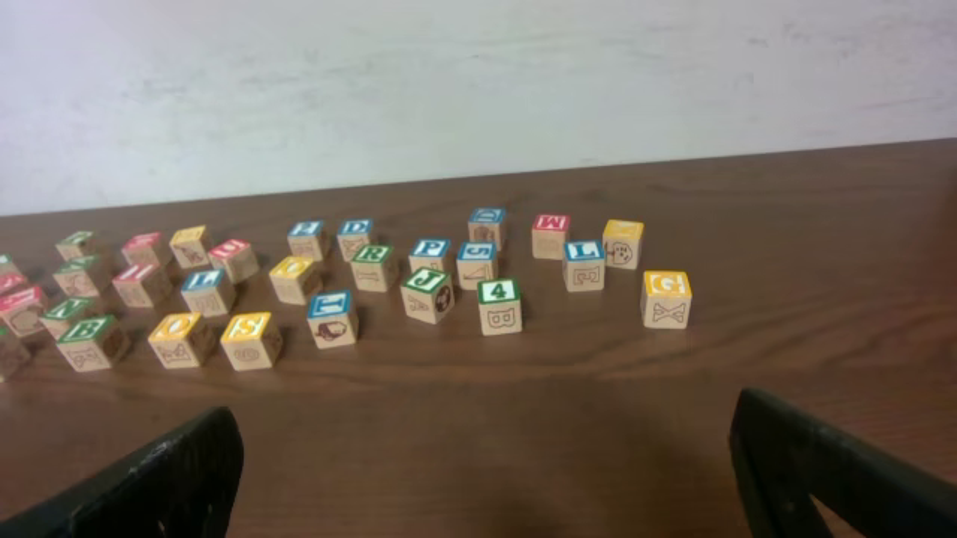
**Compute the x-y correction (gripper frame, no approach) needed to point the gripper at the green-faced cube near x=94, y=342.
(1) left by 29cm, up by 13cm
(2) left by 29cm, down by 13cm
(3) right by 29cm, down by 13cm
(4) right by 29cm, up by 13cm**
(2) left by 29cm, down by 13cm

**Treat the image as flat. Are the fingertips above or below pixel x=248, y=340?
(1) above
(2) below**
(2) below

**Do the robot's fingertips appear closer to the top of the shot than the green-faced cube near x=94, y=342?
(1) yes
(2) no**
(2) no

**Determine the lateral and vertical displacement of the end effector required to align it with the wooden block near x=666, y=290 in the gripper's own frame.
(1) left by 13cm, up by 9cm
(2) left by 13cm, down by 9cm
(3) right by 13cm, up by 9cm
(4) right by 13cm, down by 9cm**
(4) right by 13cm, down by 9cm

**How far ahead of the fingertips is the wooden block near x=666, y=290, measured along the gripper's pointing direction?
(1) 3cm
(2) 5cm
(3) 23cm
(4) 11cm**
(3) 23cm

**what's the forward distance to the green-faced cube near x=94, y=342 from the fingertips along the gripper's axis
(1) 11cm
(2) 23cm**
(2) 23cm

